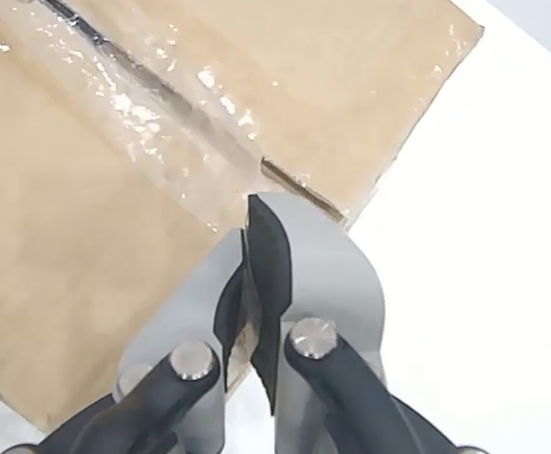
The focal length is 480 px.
I need to know if the surface at <212, 212> is closer than 10 cm to the camera. True or false?
Answer: False
I need to know if the surface at <250, 83> is closer than 9 cm to the camera. True or false?
Answer: False
I need to know if the surface at <462, 264> is closer than 80 cm to the camera. True or false?
Answer: True
